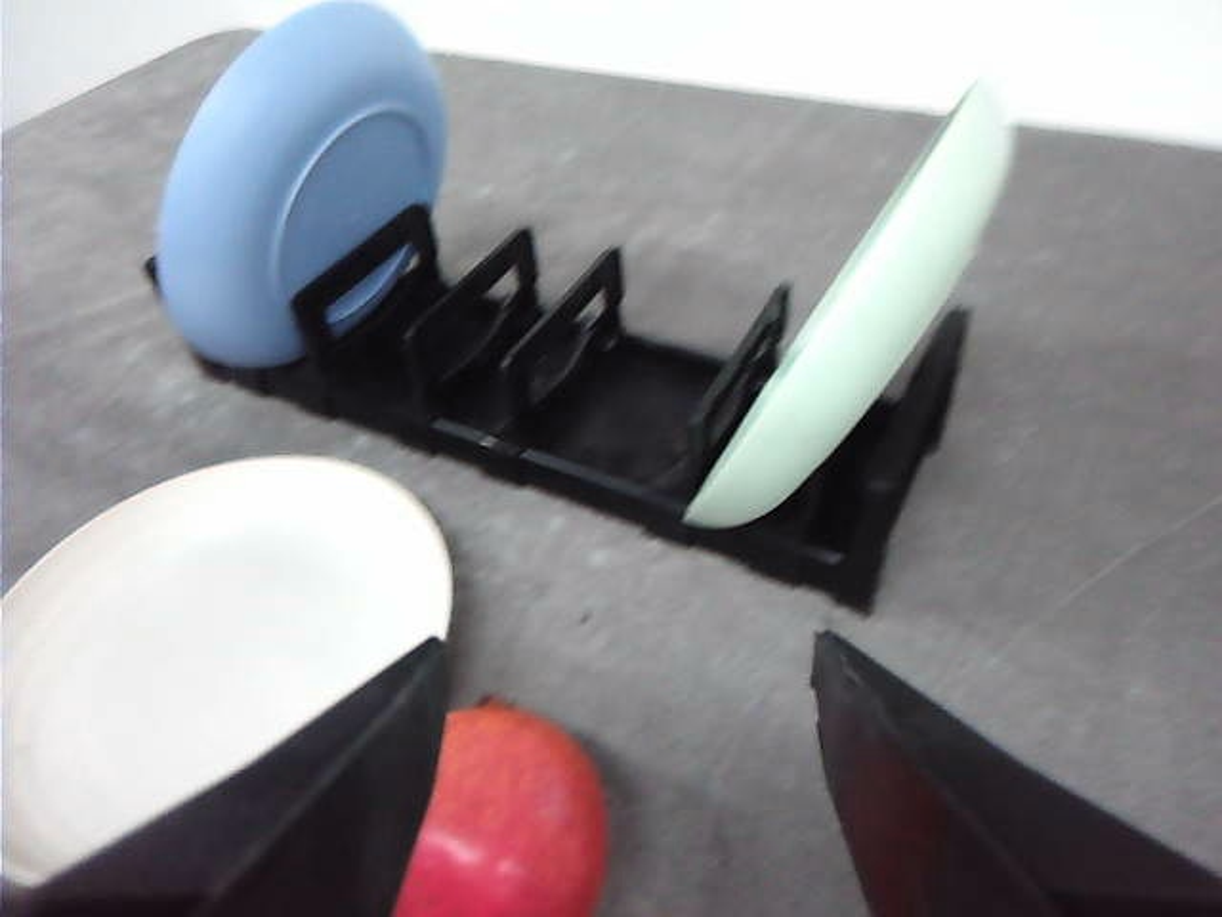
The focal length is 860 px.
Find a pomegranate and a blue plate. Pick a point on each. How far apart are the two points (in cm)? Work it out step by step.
Pomegranate: at (510, 845), depth ~ 23.8 cm
Blue plate: at (316, 138), depth ~ 37.9 cm
Difference across the image ~ 26.7 cm
Depth difference = 37.9 - 23.8 = 14.1 cm
Total distance = sqrt(difference across the image**2 + depth difference**2) = sqrt(26.7**2 + 14.1**2) = 30.2 cm
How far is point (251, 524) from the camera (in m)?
0.413
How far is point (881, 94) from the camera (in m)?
0.682
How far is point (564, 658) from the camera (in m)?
0.355
